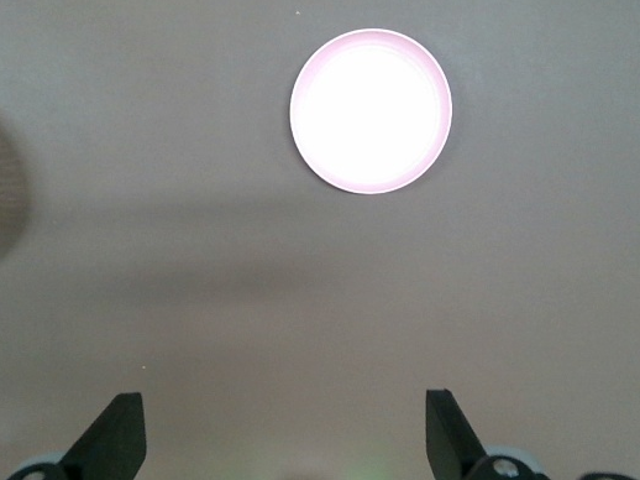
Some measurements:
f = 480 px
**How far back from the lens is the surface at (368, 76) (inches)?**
22.8in.

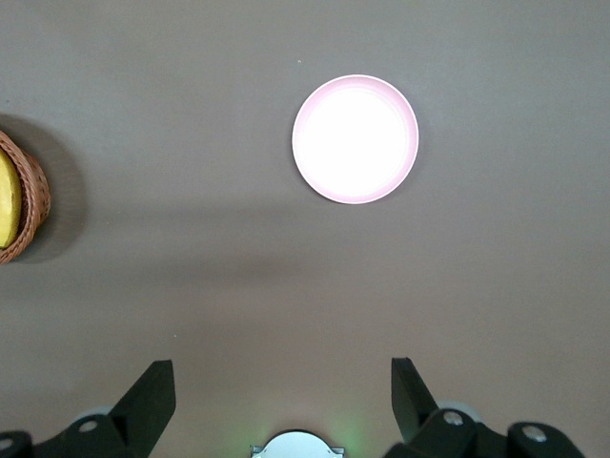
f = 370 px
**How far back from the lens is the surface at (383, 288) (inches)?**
25.5in.

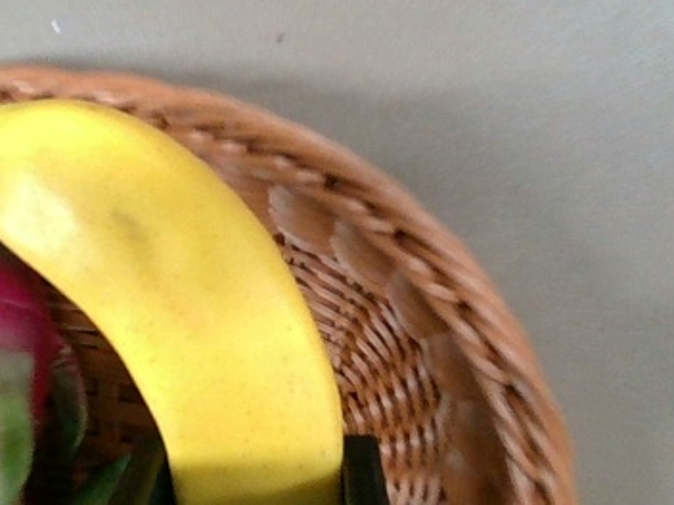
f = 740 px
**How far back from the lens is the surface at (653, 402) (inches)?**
9.6in.

